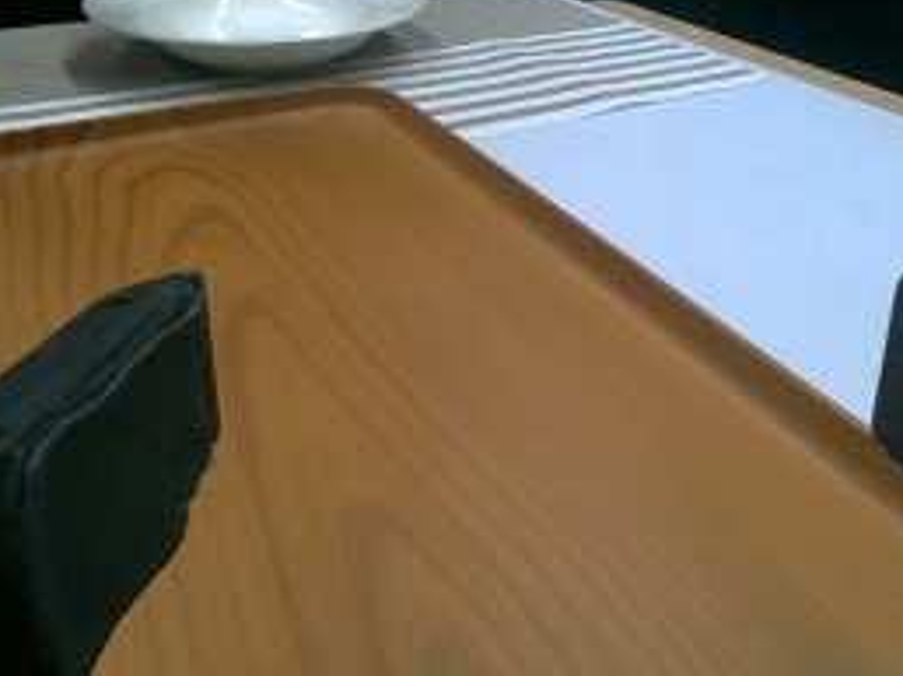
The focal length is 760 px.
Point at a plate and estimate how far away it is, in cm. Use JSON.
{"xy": [250, 19], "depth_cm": 53.7}
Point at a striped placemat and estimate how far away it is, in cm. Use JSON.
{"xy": [512, 57], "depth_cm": 51.6}
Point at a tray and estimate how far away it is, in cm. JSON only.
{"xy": [530, 485], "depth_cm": 19.4}
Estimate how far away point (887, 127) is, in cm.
43.6
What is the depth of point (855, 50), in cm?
116.2
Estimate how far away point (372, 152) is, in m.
0.36
